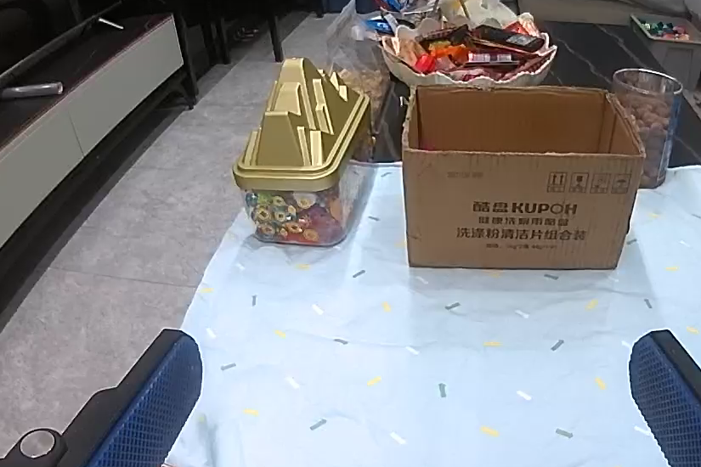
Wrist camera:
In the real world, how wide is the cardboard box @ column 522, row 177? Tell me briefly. I'd say 9.0 inches.
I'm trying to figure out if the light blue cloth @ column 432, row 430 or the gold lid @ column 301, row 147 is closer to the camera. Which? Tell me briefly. The light blue cloth is nearer.
